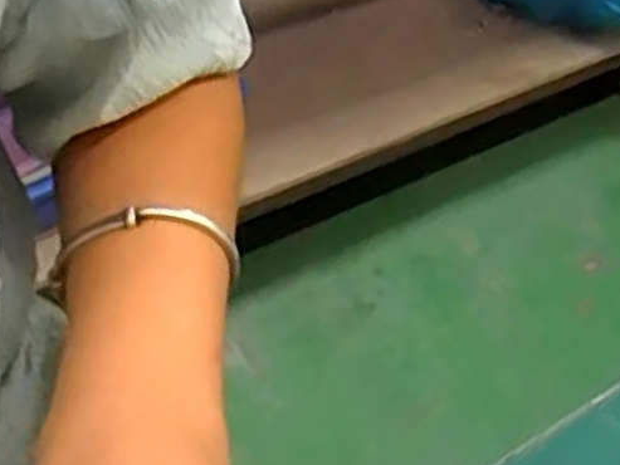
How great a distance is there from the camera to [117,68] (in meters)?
0.32

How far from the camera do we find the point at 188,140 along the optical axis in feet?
1.19

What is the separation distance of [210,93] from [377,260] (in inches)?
33.49

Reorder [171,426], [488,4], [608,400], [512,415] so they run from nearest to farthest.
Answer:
[171,426] → [608,400] → [512,415] → [488,4]

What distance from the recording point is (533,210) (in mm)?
1257

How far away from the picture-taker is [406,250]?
1.21 m

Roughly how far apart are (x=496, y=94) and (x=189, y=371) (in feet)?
3.07

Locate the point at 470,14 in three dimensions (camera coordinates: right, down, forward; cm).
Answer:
(21.1, -28.8, 122.6)

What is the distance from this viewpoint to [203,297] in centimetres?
32.1

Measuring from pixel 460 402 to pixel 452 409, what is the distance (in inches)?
0.52

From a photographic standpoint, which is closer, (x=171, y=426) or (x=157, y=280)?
(x=171, y=426)

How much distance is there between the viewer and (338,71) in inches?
47.86

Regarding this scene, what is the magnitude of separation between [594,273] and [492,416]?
0.26 m

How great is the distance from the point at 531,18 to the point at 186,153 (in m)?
0.91

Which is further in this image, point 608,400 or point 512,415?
point 512,415

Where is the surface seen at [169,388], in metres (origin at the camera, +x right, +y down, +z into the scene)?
(-0.040, 0.045, 0.283)

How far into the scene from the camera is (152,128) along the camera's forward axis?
35.6cm

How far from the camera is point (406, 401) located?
1.13 m

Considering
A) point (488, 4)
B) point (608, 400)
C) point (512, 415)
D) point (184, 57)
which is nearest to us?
point (608, 400)

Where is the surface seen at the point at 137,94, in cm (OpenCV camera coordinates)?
(-6.0, -4.9, 34.4)

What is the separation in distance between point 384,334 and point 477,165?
0.27 m

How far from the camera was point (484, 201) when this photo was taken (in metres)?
1.25

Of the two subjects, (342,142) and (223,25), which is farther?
(342,142)
